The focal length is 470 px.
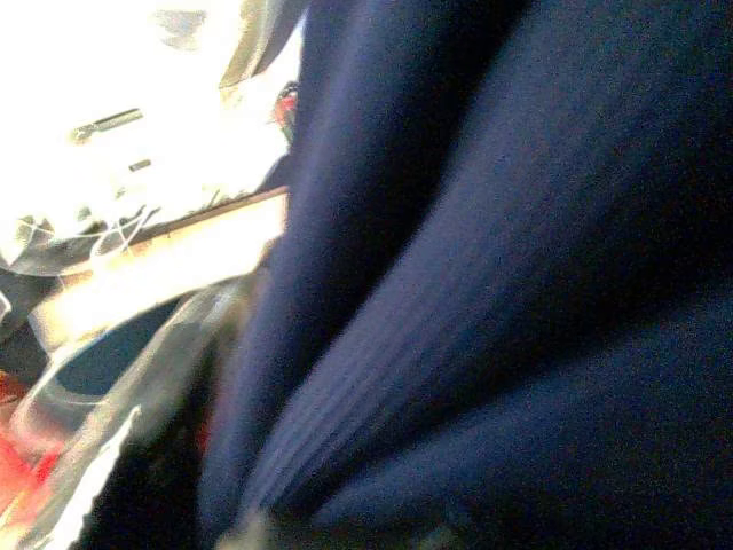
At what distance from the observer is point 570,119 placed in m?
0.05

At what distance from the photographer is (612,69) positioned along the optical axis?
0.05 m

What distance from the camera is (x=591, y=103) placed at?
0.163 ft

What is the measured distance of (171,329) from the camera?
68 mm

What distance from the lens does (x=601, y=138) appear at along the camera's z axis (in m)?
0.05

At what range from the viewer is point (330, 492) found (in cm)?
5.6

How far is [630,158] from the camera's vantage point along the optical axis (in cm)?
5.0

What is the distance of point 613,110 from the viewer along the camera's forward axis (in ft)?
0.16

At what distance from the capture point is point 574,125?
5.1 cm
